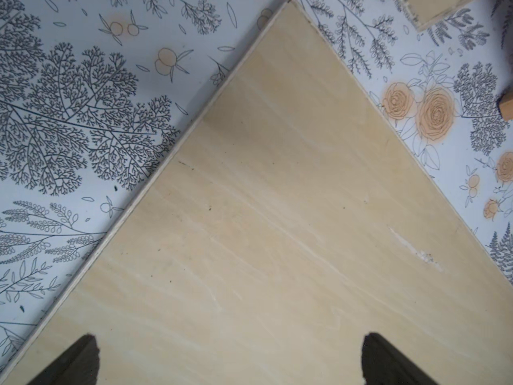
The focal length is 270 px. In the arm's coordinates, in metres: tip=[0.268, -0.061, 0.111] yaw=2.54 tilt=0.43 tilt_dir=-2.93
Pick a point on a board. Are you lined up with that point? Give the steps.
Board: at (291, 241)
Where the gripper would land: (186, 250)
Error right in the picture ≈ 0.077 m
Error up in the picture ≈ -0.001 m
Picture right, in the arm's axes = (cos(yaw), sin(yaw)) = (cos(2.54), sin(2.54)) = (-0.824, 0.566)
Picture up, in the arm's axes = (-sin(yaw), cos(yaw)) = (-0.566, -0.824)
Move = error right × picture right + error up × picture up = 0.077 × (-0.824, 0.566) + (-0.001) × (-0.566, -0.824) = (-0.063, 0.044) m
New position = tip + move = (0.268, -0.061) + (-0.063, 0.044) = (0.205, -0.017) m
Distance to move = √((-0.063)² + 0.044²) = 0.077 m
Lined up (within 0.02 m)? 0.077 ≥ 0.02, so no
